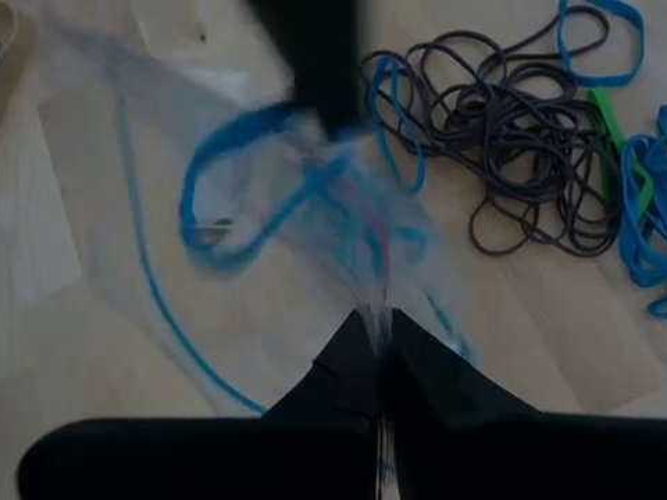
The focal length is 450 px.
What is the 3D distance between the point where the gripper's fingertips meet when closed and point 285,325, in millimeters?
138

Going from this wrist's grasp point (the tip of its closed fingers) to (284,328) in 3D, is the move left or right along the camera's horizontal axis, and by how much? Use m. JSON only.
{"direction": "left", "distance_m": 0.036}

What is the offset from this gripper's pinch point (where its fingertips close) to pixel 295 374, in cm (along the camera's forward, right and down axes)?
(12.4, -3.0, 4.5)

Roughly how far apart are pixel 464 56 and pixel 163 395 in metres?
0.26

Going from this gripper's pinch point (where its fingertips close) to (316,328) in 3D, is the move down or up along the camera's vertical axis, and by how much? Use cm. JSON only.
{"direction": "down", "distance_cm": 2.2}

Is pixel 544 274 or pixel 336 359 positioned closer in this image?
pixel 336 359

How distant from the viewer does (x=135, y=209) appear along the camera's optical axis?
274 millimetres

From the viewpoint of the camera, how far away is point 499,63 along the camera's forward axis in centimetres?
26.6

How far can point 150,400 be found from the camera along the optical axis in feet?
0.79

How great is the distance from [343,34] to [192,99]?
0.23 m

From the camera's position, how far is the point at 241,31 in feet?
0.99

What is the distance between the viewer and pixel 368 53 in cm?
28.1

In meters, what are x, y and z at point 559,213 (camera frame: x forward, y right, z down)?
(0.237, 0.118, -0.019)

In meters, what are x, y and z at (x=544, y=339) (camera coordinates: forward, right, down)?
(0.222, 0.103, 0.044)

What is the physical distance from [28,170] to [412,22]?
0.27 metres

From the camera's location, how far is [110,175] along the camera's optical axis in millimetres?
283

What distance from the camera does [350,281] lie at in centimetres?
24.3

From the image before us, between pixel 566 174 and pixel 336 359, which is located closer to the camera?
pixel 336 359

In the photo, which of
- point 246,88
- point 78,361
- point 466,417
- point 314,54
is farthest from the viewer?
point 246,88

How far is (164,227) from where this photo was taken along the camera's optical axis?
0.878ft

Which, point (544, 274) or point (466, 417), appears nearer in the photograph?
point (466, 417)

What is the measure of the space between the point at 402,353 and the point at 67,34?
1.185 ft

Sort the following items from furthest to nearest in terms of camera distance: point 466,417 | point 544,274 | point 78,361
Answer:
1. point 78,361
2. point 544,274
3. point 466,417

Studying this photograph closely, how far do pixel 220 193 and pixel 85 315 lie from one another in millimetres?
105

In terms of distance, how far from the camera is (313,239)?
0.25 m

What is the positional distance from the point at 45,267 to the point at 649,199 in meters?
0.34

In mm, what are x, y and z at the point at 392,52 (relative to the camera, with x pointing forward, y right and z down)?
(279, 36, -122)
